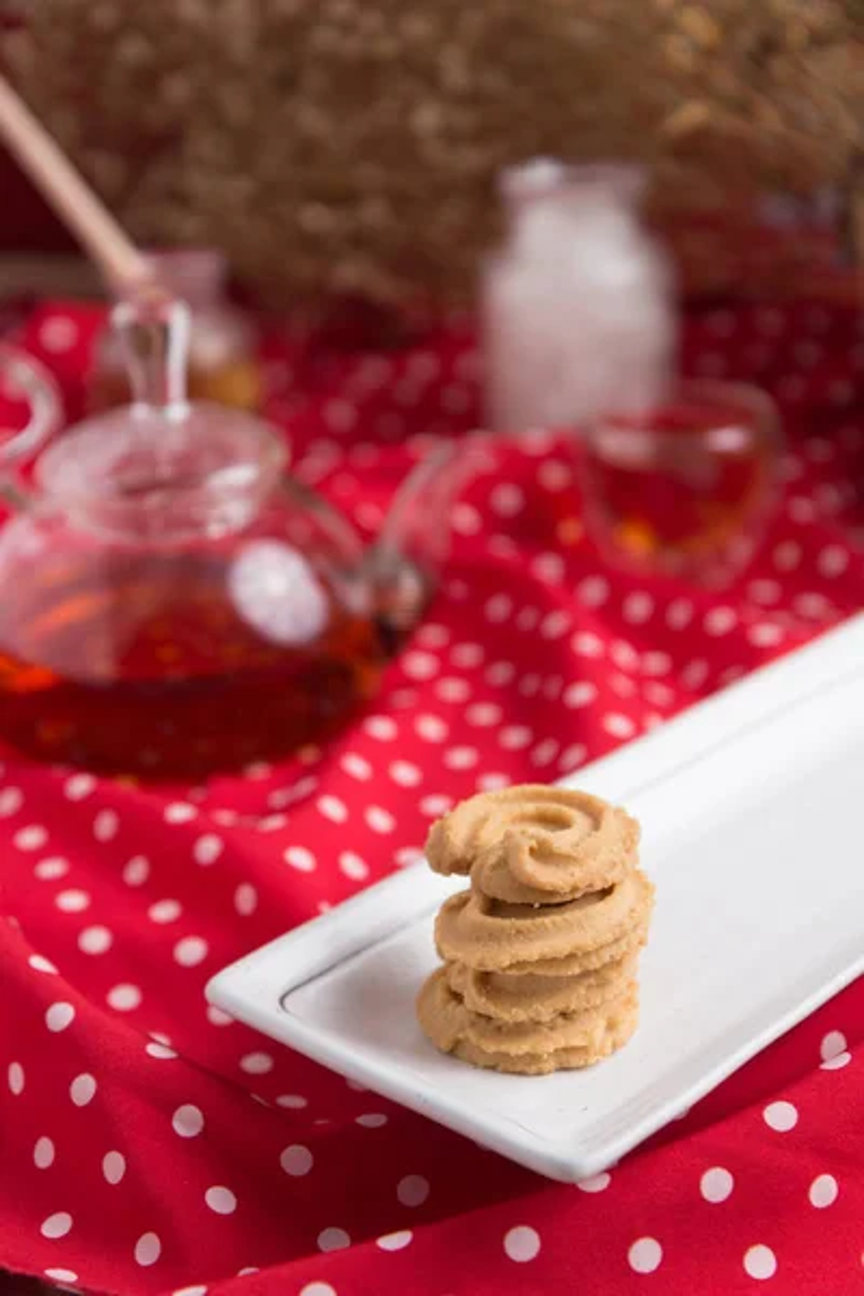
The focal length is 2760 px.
- the small glass cup width (real): 7.0 cm
- the teapot lid at (x=158, y=426)_width: 6.0 cm
- the stack of cookies - width: 4.4 cm
